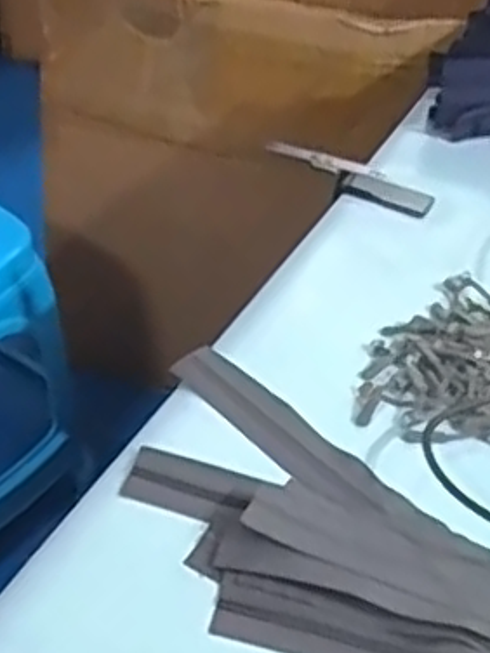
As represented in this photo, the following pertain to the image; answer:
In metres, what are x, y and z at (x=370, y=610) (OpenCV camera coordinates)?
(0.066, 0.150, 0.514)

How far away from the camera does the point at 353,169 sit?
84.2 cm

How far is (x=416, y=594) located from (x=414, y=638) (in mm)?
26

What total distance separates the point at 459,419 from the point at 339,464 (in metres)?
0.09

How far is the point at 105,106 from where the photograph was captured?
4.414 feet

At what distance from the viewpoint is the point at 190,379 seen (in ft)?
2.08

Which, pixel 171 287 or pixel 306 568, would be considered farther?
pixel 171 287

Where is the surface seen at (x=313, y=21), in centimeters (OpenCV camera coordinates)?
(8.0, -36.3, 122.2)

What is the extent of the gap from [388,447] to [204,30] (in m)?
0.78

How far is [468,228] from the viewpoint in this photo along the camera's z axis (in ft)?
2.67

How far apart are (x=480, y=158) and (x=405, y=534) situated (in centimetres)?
45.8

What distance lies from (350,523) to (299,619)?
6.7 centimetres

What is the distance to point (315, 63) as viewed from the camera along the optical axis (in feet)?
4.05

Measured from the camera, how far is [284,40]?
1.23 meters

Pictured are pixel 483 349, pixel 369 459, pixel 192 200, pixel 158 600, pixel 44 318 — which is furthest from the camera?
pixel 192 200

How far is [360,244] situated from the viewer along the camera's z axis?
2.561ft

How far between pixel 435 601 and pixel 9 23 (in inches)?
89.99

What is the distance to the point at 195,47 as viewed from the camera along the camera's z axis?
4.138ft

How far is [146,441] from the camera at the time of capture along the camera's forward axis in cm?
58.5

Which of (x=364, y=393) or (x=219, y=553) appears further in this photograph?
(x=364, y=393)

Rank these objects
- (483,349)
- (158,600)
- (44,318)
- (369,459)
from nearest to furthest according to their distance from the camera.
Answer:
1. (158,600)
2. (369,459)
3. (483,349)
4. (44,318)

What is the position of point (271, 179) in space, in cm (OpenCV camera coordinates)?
(3.4, -19.5, 134.4)
